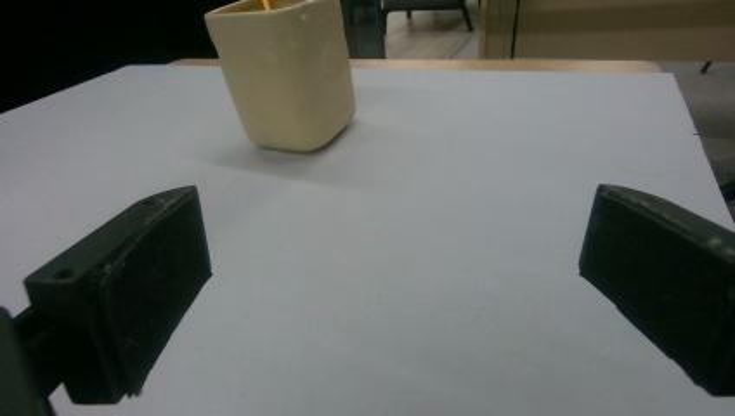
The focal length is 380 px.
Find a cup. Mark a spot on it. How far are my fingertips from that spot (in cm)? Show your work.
Where the fingertips would meet: at (396, 229), depth ≈ 11.2 cm
Cup: at (281, 44), depth ≈ 25.9 cm
Forward = object depth - fingertip depth = 25.9 - 11.2 = 14.7 cm
Right of the fingertips ≈ -6.8 cm
Down from the fingertips ≈ -11.9 cm
Distance = √(forward² + right² + down²) = √(14.7² + (-6.8)² + (-11.9)²) = 20.1 cm
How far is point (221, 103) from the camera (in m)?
0.45
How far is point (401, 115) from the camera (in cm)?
35.1
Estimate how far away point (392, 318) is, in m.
0.17
